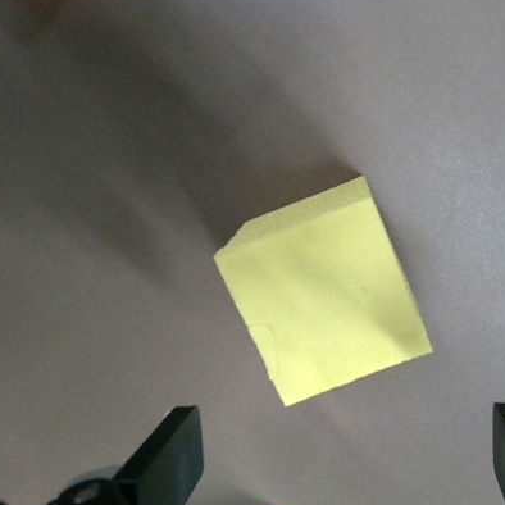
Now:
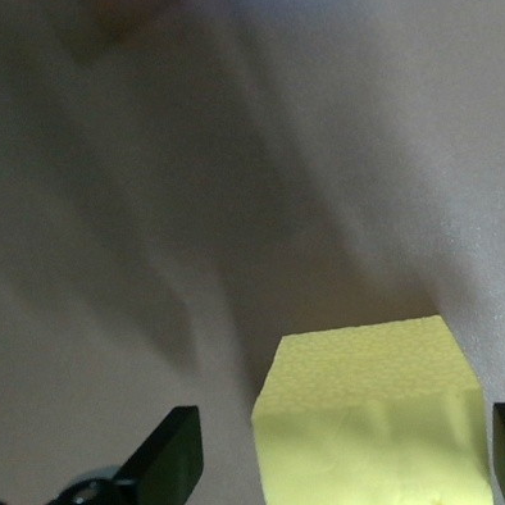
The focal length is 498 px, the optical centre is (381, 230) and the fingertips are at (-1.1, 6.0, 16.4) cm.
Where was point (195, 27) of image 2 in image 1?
out of view
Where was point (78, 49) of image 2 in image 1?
[20, 31]
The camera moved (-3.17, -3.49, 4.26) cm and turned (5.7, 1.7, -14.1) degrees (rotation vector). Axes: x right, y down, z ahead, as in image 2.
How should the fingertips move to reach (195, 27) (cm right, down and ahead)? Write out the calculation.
Same point in image 1: out of view, so can't triangulate
Estimated depth ≈ 16.4 cm
Right of the camera = (x − centre x) × depth / focal length = (195 − 381) × 16.4 / 498 = -6.1 cm
Down from the camera = (y − centre y) × depth / focal length = (27 − 230) × 16.4 / 498 = -6.7 cm
Offset = (right, down, depth) − fingertips = (-6.1, -6.7, 16.4) − (-1.1, 6.0, 16.4) = (-5.0, -12.7, 0.0) cm
If I closed now, would that point be between the fingertips? no
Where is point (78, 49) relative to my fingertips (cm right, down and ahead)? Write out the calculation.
Same point in image 1: (20, 31)
Lens distortion: small
Corrected for the turn = (20, 31) rotated by (-5.7, -1.7, 14.1) degrees = (66, 2)
Shift in y = 2 − 49 = -47 px
Pixels from centre = 2 − 230 = -228 px
Depth = (focal length × move down − pixels from centre × move ahead) / shift = (498 × (-3.49) − (-228) × 4.26) / (-47) = (-1738.02 − (-971.28)) / (-47) = -766.74 / (-47) = 16.3 cm
Right of the camera = (x − centre x) × depth / focal length = (78 − 381) × 16.3 / 498 = -9.9 cm
Down from the camera = (y − centre y) × depth / focal length = (49 − 230) × 16.3 / 498 = -5.9 cm
Offset = (right, down, depth) − fingertips = (-9.9, -5.9, 16.3) − (-1.1, 6.0, 16.4) = (-8.8, -11.9, -0.1) cm
If I closed now, would that point be between the fingertips? no
